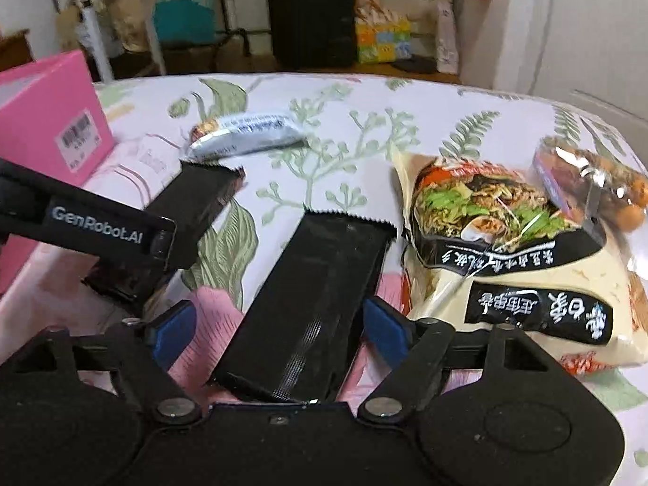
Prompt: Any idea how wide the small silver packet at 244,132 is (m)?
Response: I'd put it at 0.034 metres.

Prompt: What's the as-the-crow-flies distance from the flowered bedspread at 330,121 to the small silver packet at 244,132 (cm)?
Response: They're about 8.6 centimetres apart.

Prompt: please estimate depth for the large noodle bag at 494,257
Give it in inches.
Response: It's about 5.4 inches away.

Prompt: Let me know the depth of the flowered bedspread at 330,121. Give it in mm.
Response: 304 millimetres from the camera.

